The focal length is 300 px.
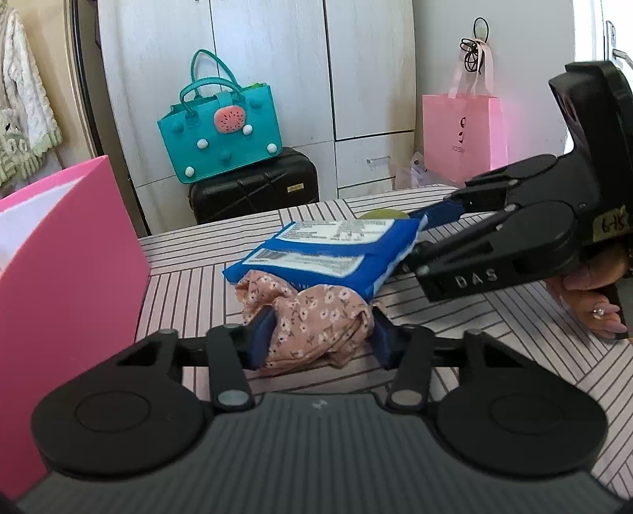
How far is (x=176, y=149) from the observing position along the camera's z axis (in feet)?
2.144

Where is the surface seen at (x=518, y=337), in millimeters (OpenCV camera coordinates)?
(133, 62, 157)

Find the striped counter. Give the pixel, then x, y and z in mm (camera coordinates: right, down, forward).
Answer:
[508, 320], at (132, 53, 170)

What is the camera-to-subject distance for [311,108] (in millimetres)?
893

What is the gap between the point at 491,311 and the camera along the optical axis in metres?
0.178

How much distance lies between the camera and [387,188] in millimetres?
1164

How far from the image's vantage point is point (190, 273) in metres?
0.232

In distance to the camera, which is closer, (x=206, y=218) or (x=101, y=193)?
(x=101, y=193)

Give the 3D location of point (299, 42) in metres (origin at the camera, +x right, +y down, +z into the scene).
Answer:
(-0.059, -0.623, 0.755)

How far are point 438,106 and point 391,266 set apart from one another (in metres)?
0.815

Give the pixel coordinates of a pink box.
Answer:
(59, 257)

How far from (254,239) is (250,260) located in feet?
0.192

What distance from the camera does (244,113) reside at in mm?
660

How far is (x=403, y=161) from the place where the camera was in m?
1.119

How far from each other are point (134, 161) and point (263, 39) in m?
0.548

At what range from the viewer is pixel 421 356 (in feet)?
0.278

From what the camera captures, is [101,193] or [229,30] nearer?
[101,193]

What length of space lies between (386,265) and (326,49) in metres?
0.898

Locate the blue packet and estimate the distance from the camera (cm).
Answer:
[328, 249], 18.4 cm

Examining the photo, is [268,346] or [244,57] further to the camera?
[244,57]
